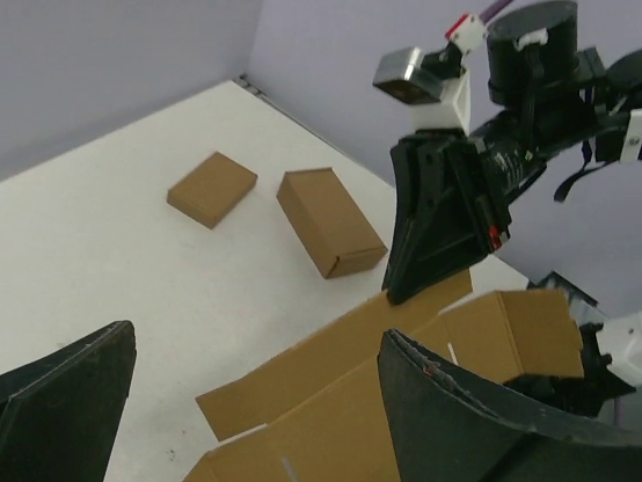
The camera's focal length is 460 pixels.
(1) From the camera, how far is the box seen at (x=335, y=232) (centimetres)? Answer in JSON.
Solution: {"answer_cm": 67.0}
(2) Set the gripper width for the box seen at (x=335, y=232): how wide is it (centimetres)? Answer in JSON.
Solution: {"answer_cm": 10.3}
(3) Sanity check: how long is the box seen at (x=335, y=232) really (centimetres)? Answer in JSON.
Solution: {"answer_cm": 18.9}
